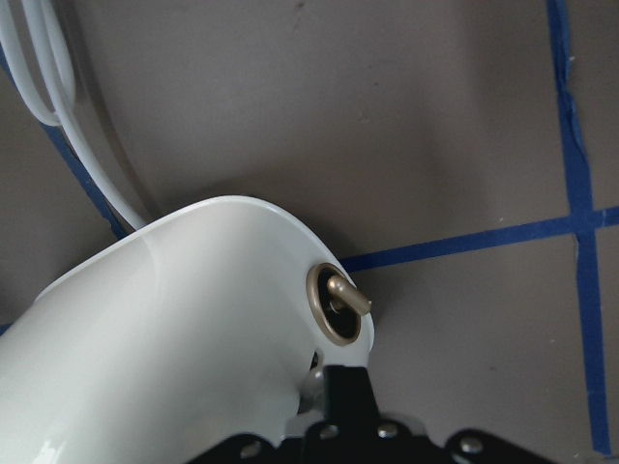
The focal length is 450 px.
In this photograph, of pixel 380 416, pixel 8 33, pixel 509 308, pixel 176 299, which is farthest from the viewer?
pixel 509 308

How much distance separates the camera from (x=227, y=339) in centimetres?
15.8

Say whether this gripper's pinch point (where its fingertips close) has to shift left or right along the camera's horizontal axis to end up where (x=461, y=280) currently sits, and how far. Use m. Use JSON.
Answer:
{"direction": "right", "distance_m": 0.067}

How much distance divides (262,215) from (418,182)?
0.075 m

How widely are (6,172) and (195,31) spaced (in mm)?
159

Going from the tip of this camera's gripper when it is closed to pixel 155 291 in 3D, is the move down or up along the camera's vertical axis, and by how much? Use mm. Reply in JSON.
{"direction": "up", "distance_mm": 36}

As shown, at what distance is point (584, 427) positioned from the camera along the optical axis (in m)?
0.281

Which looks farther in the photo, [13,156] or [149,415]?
[13,156]

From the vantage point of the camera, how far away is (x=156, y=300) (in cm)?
16.5

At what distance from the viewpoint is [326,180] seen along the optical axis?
222 mm

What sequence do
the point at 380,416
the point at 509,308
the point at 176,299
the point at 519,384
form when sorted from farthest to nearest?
the point at 519,384
the point at 509,308
the point at 176,299
the point at 380,416

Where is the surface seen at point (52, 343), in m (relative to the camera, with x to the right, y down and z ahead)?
(-0.094, 0.041, 0.160)

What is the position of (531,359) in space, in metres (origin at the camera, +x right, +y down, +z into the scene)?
(0.125, 0.075, 0.258)

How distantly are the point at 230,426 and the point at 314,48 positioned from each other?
0.490 ft

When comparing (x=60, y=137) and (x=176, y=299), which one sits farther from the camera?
(x=60, y=137)

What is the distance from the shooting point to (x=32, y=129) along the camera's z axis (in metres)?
0.244

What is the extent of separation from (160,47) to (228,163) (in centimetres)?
6.1

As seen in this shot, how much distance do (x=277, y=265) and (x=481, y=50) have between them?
0.393ft

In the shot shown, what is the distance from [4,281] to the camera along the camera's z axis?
32.5 cm

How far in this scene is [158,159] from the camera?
0.236m

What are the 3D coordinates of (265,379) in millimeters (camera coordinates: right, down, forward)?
(-18, 53, 158)

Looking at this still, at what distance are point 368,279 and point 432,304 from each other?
39 millimetres

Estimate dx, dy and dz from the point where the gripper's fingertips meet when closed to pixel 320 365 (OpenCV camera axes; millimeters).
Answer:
(-9, -4, 22)

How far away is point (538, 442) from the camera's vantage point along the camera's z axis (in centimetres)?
29.7

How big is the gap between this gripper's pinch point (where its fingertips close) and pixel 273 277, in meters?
0.055

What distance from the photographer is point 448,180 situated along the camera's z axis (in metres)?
0.209

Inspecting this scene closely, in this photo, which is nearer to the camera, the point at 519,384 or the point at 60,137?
the point at 60,137
